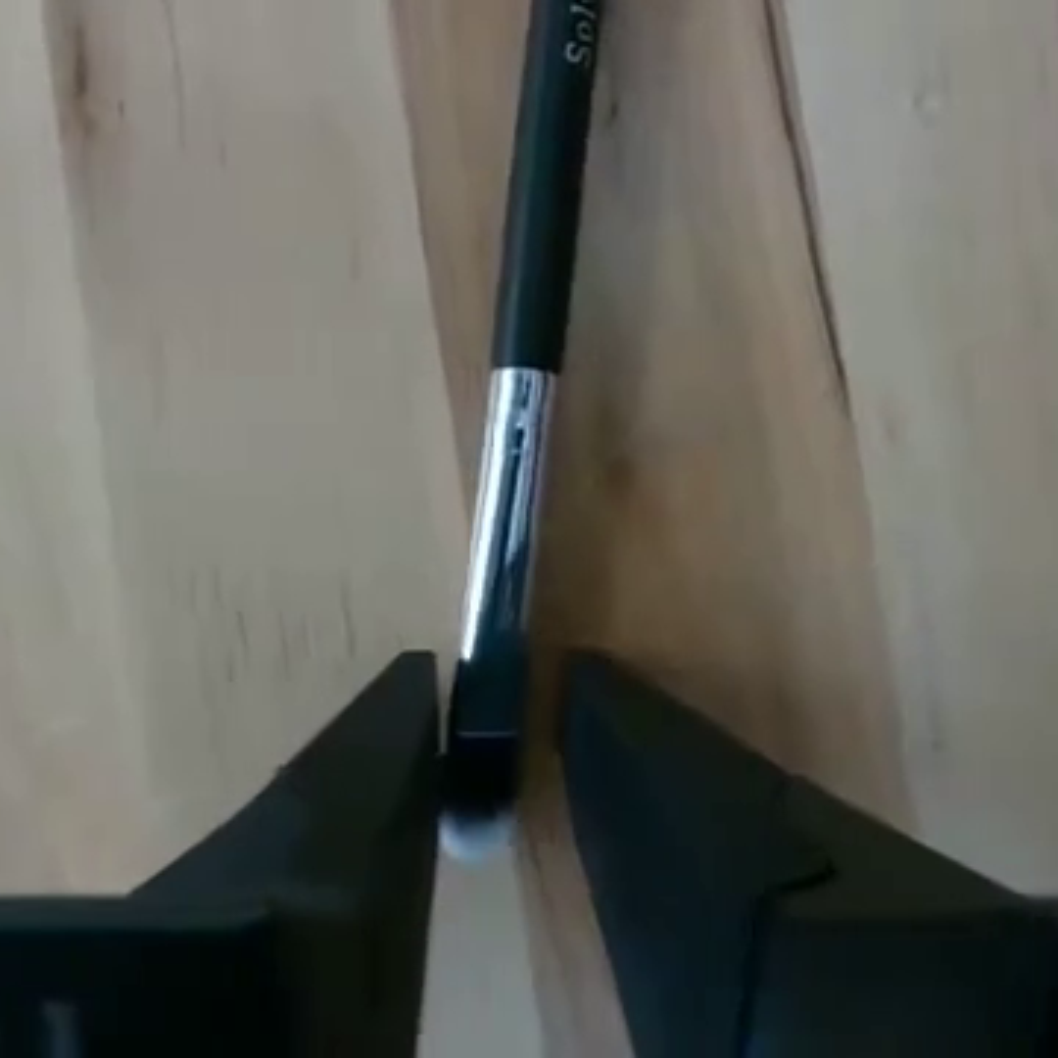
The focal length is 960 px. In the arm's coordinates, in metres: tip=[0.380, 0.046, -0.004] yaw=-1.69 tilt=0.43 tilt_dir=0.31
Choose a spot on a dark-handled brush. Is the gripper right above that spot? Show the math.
Dark-handled brush: pixel (509, 442)
Going straight down, the gripper lands at: (518, 704)
Offset right in the picture ≈ 0.001 m
Offset up in the picture ≈ 0.027 m
Picture right, in the arm's axes = (cos(yaw), sin(yaw)) = (cos(-1.69), sin(-1.69)) = (-0.119, -0.993)
Picture up, in the arm's axes = (-sin(yaw), cos(yaw)) = (0.993, -0.119)
Move = offset right × picture right + offset up × picture up = 0.001 × (-0.119, -0.993) + 0.027 × (0.993, -0.119) = (0.027, -0.004) m
Goal = tip + move = (0.380, 0.046) + (0.027, -0.004) = (0.407, 0.042) m
Distance to move = √(0.027² + (-0.004)²) = 0.027 m
Lined up (within 0.02 m)? 0.027 ≥ 0.02, so no
